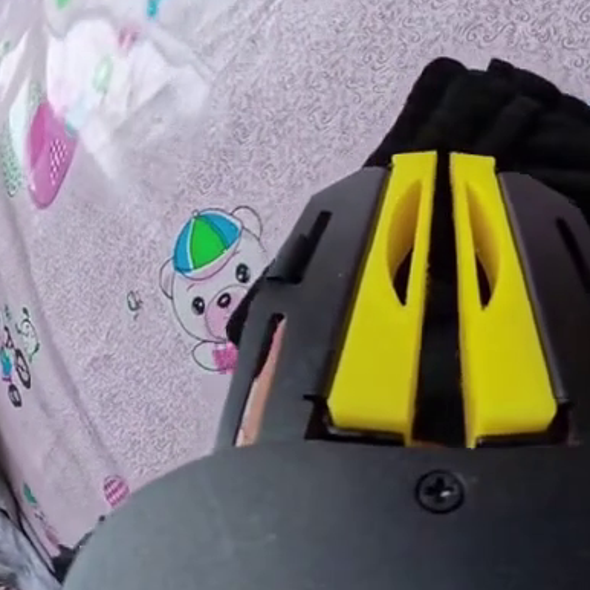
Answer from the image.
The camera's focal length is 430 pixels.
Prompt: Does point (155, 71) lie farther from the camera than point (369, 408)?
(A) Yes
(B) No
Response: A

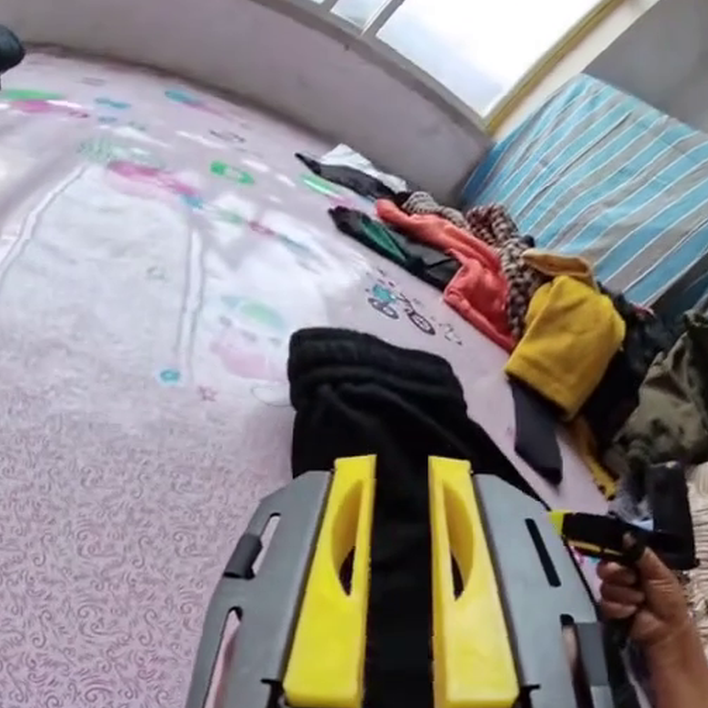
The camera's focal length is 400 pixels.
Prompt: Does point (330, 185) lie farther from the camera than point (449, 287)?
(A) No
(B) Yes
Response: B

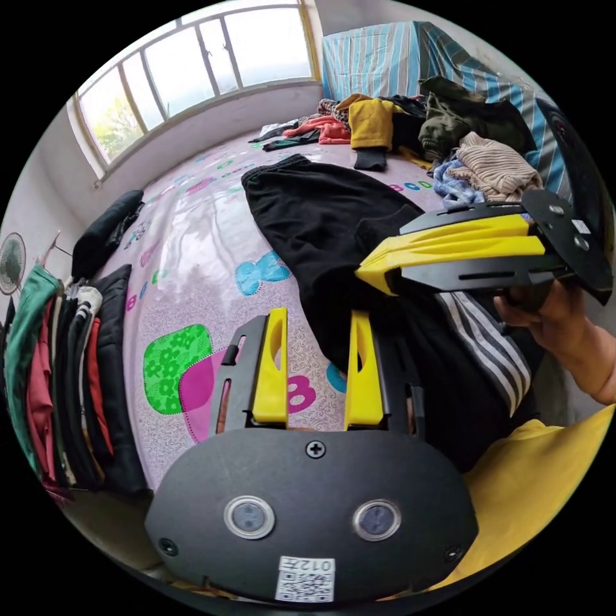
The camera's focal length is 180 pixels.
Prompt: Does point (160, 270) lie farther from the camera than point (226, 201)?
(A) No
(B) Yes
Response: A

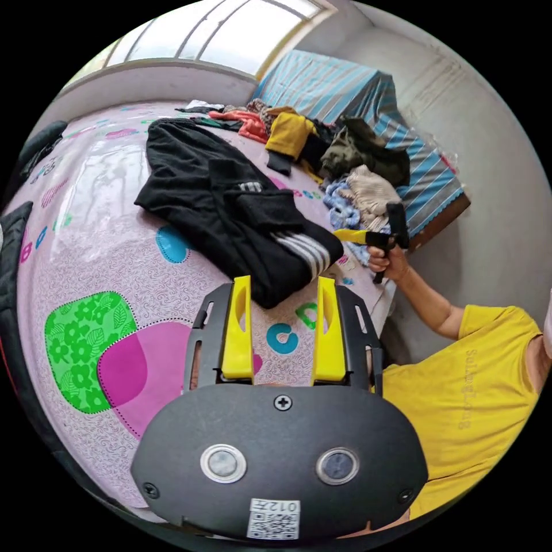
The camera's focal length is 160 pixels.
Prompt: Does point (349, 236) lie farther from the camera than point (234, 372)?
(A) No
(B) Yes
Response: B

